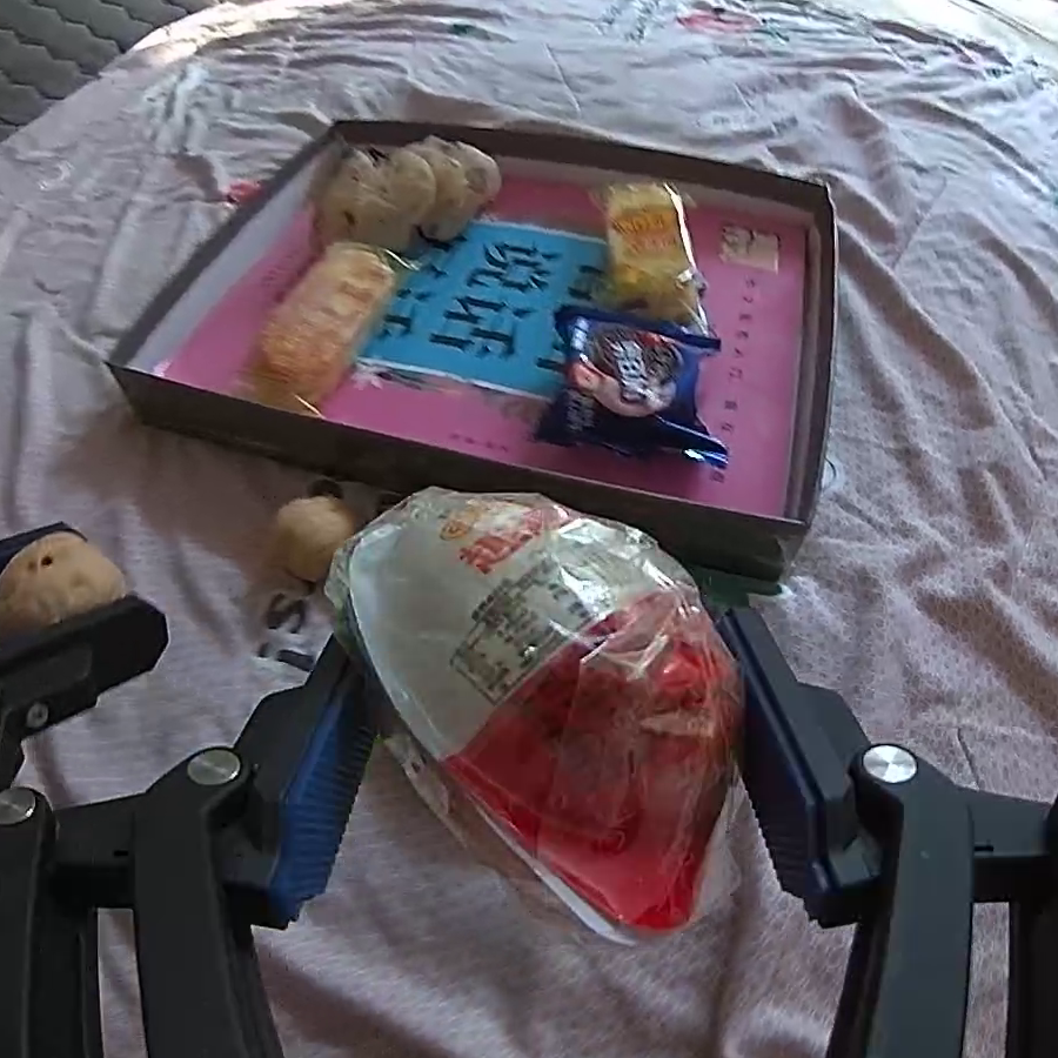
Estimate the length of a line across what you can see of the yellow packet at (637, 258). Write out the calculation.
Physical size ~ 3.9 cm
Edges: (608, 261), (692, 253)
Apparent size = sqrt((692 - 608)**2 + (261 - 253)**2) = 84 px
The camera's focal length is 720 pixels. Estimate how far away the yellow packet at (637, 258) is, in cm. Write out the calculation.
Distance = focal length * physical size / apparent size = 720 * 3.9 / 84 = 33.4 cm
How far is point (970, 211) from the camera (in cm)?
39.5
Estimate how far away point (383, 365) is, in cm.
31.4
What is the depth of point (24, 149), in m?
0.473
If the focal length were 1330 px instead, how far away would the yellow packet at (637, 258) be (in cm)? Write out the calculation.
Distance = focal length * physical size / apparent size = 1330 * 3.9 / 84 = 61.8 cm
